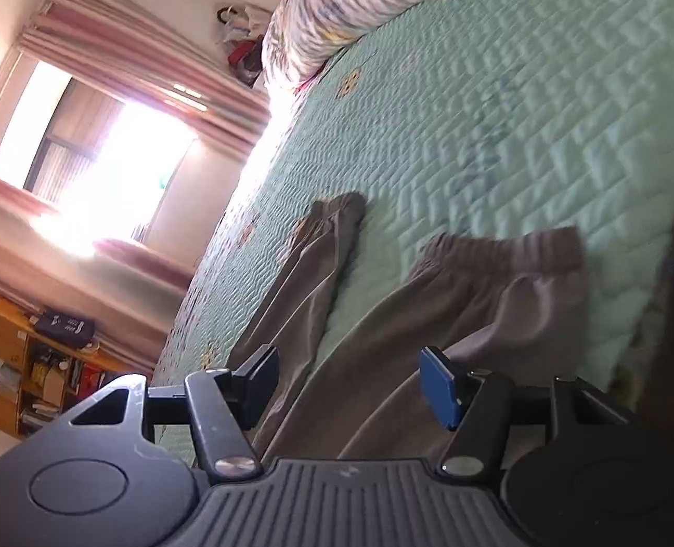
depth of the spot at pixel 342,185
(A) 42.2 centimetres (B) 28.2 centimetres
A

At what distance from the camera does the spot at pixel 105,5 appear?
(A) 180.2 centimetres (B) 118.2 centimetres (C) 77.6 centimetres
A

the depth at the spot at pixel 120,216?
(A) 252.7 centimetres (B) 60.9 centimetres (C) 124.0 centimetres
A

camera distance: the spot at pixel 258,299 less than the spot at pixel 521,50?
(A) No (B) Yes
A

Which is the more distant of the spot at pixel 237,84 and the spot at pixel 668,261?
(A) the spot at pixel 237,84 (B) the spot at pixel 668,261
A

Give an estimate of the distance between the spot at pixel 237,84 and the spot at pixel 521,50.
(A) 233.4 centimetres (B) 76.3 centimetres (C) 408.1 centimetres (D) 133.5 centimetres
A

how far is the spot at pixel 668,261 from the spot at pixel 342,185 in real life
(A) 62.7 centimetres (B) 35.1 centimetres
B

